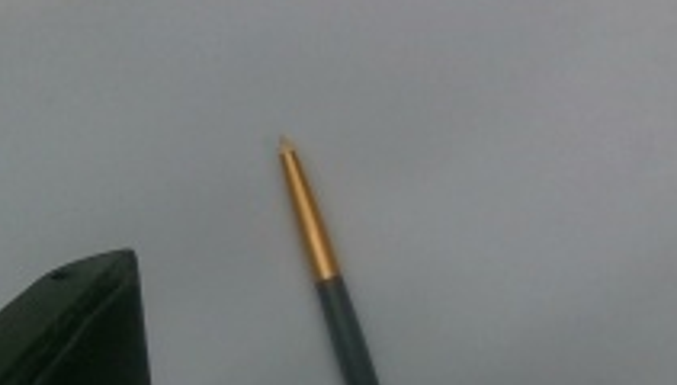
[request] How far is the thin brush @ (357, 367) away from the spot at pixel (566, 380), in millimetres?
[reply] 57
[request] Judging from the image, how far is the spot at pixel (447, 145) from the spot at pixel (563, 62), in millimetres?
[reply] 45
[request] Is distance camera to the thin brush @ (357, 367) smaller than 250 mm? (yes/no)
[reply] yes
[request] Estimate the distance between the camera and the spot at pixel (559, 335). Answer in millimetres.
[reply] 185
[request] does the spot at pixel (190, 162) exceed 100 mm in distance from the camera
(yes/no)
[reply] yes
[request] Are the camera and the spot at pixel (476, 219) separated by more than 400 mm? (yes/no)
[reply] no
